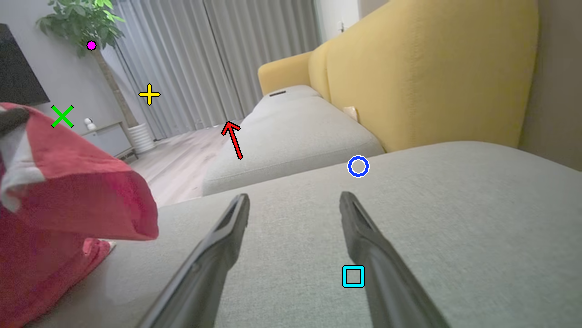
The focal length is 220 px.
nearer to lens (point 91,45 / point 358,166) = point 358,166
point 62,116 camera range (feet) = 7.4
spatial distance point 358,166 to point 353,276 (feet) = 0.8
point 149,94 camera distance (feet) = 11.6
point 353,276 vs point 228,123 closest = point 353,276
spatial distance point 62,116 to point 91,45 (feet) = 3.3
